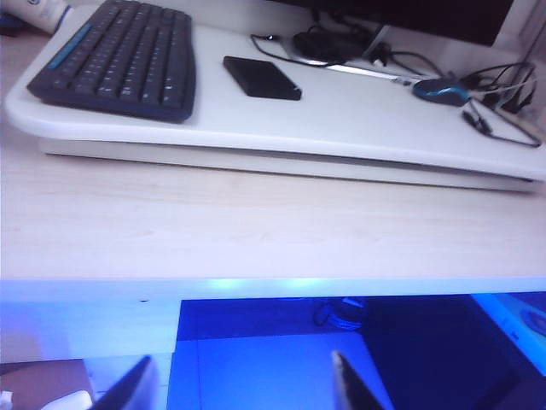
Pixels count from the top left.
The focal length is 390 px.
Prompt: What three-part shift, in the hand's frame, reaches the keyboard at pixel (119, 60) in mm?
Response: 172 mm left, 12 mm up, 389 mm forward.

